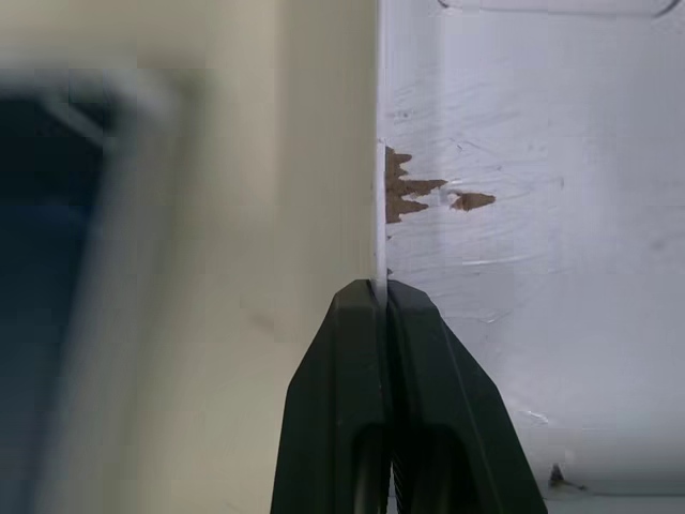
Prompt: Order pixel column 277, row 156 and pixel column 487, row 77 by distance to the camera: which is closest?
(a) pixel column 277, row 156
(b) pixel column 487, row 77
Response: (b) pixel column 487, row 77

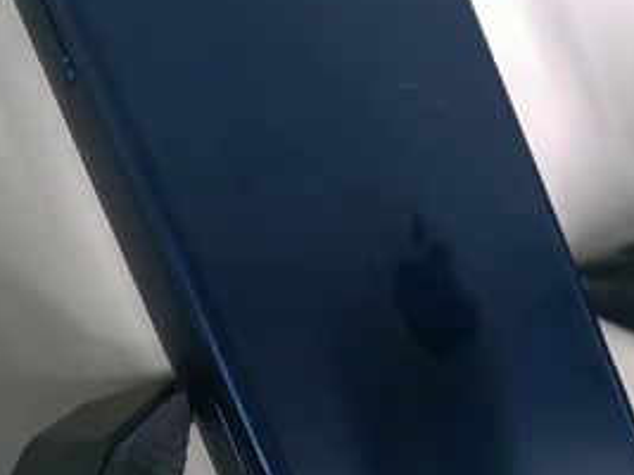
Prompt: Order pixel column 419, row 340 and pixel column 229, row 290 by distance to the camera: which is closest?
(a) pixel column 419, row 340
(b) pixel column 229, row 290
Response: (b) pixel column 229, row 290

